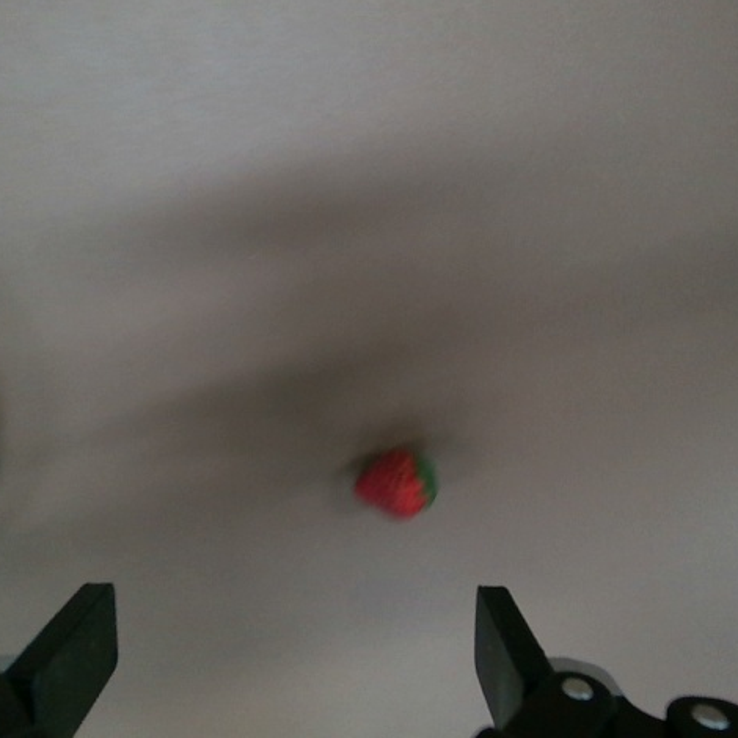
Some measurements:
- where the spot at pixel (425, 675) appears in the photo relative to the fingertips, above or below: below
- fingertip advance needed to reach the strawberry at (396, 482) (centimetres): 12
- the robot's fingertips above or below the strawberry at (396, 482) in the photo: below
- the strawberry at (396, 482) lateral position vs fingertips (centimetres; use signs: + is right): 4
